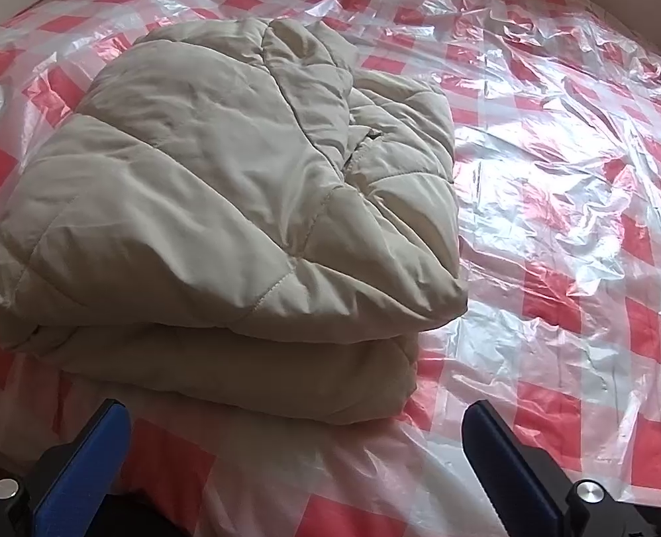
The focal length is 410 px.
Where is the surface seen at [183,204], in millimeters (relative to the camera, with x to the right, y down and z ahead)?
(-67, -30, 177)

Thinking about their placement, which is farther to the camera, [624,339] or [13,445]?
[624,339]

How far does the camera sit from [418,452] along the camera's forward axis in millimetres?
209

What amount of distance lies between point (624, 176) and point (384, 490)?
1.522 feet

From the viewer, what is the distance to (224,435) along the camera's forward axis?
8.12 inches

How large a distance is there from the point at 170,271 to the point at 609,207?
0.432 metres

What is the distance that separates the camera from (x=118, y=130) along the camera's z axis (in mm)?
201

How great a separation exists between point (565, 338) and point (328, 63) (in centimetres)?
26.7

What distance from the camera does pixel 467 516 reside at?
7.28 inches

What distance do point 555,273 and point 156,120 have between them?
319 mm

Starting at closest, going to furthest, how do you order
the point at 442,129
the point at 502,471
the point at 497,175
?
the point at 502,471 < the point at 442,129 < the point at 497,175

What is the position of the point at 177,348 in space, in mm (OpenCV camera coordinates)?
(-78, 41, 196)

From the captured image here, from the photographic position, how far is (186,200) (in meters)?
0.179

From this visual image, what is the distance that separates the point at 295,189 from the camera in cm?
20.5

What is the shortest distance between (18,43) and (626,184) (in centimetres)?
73.8

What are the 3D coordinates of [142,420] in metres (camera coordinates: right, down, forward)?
(-0.107, 0.087, 0.205)

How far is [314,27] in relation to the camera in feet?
0.948

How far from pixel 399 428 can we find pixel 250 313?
0.375 feet

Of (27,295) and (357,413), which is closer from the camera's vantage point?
(27,295)

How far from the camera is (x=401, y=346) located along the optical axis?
0.720ft

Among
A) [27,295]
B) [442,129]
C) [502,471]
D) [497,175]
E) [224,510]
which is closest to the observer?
[502,471]

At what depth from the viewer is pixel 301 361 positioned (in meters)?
0.201

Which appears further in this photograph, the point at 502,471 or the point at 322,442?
the point at 322,442
